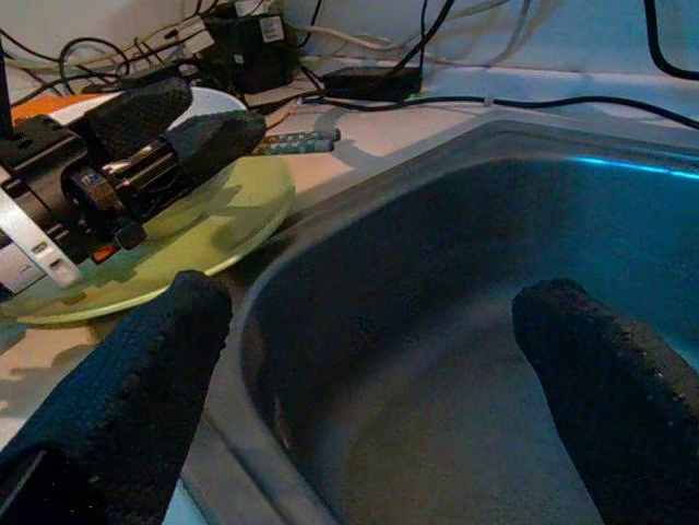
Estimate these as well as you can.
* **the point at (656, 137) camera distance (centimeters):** 36.7
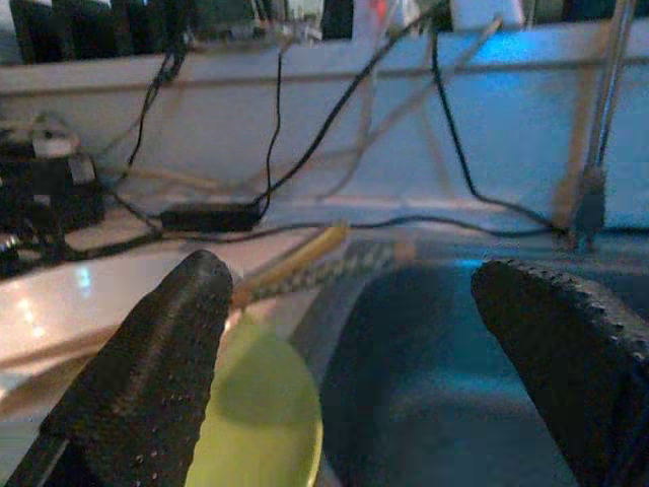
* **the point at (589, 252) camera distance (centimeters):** 44.5
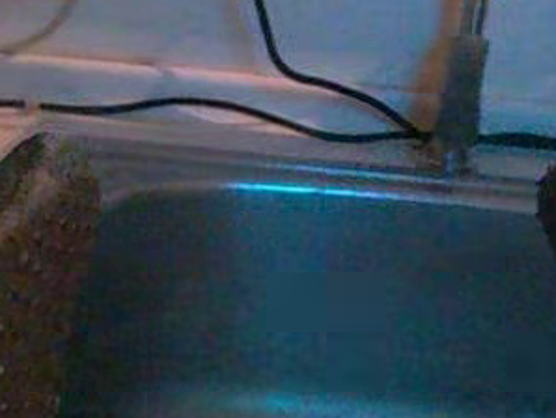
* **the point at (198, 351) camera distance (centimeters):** 48.2
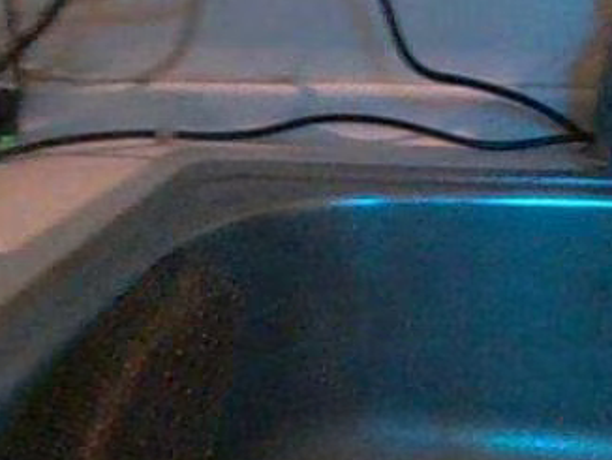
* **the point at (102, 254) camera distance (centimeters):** 36.6
